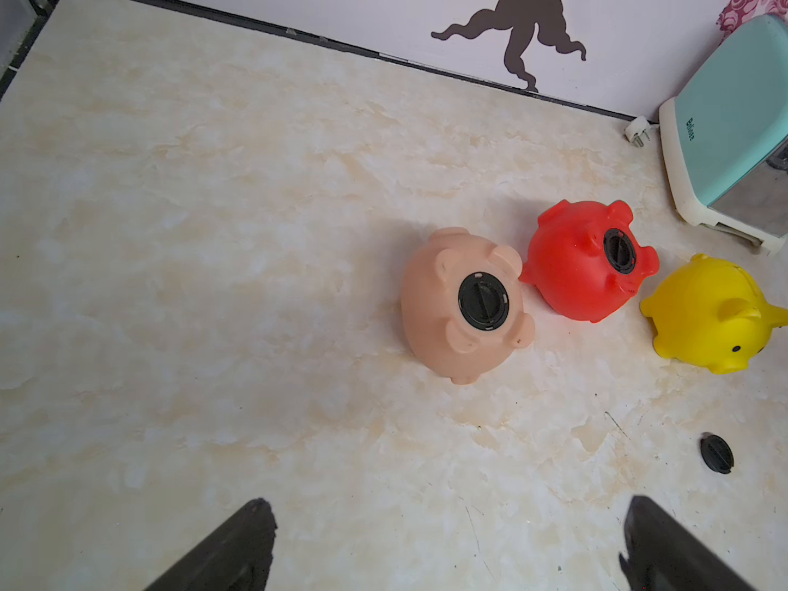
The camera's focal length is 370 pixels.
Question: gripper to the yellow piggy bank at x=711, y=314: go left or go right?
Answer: Right

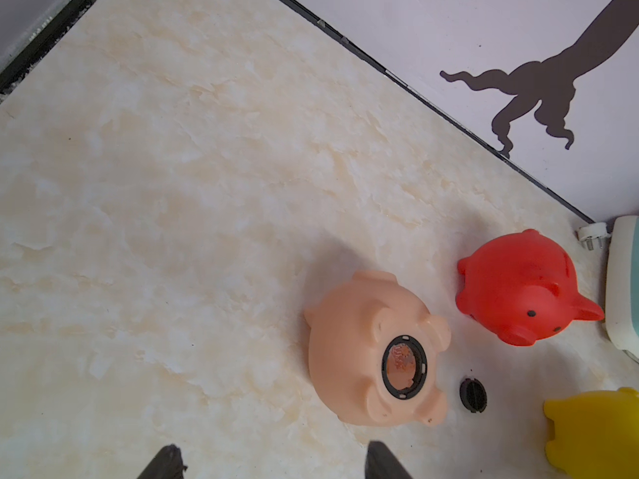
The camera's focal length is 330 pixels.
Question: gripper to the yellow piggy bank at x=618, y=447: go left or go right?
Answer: Right

